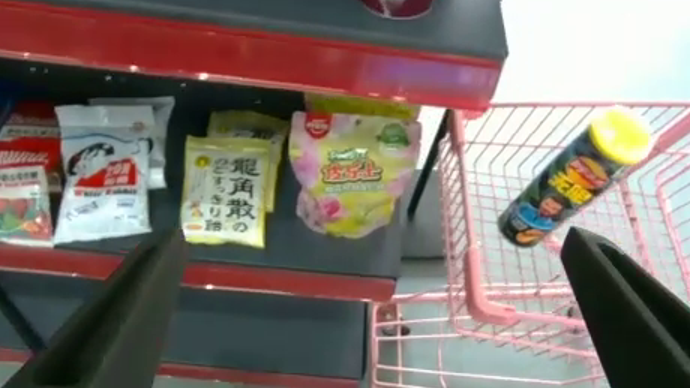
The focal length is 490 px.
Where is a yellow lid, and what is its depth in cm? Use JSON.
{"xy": [621, 137], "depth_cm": 51.3}
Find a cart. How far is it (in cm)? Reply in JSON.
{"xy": [483, 363], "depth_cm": 124.4}
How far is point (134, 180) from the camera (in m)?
0.728
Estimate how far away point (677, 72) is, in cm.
197.3
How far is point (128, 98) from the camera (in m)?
0.804
